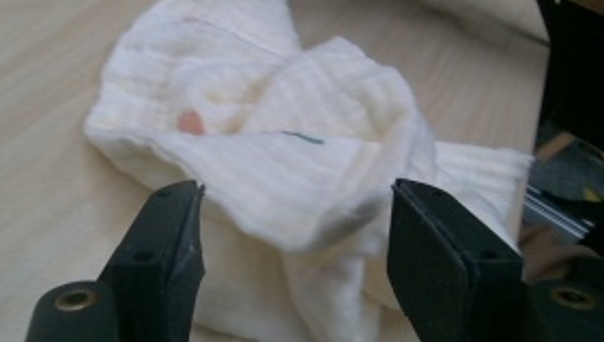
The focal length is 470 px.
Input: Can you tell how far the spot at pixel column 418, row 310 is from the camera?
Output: 8.9 centimeters.
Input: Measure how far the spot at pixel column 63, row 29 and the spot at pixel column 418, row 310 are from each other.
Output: 19.1 centimeters.
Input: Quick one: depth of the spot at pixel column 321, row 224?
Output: 11.6 centimeters.
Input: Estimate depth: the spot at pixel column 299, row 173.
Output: 13.1 centimeters.
